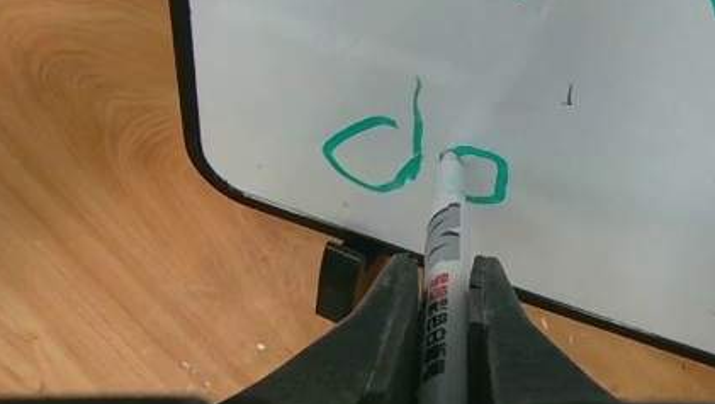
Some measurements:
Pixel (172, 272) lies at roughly 274 mm from the camera.
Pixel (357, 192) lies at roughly 233 mm from the camera.
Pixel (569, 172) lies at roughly 196 mm from the camera.
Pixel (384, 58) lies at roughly 192 mm from the camera.
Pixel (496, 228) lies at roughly 222 mm from the camera.
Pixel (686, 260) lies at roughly 202 mm from the camera.
